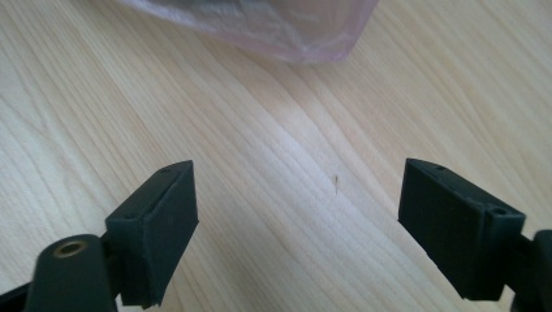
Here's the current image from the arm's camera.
**Question:** how far away is the spot at column 404, row 22 from the camera in this shot
Give it in mm.
**Answer:** 217 millimetres

**Question:** Determine the distance from the spot at column 404, row 22 to the spot at column 324, row 286. Give it in mm.
**Answer:** 200 millimetres

**Question:** What's the z-distance of the spot at column 263, row 255 from the camera? Give it in mm.
**Answer:** 136 millimetres

**Question:** Of the spot at column 21, row 52 and the spot at column 155, row 206, which sits deeper in the scene?
**Answer:** the spot at column 21, row 52

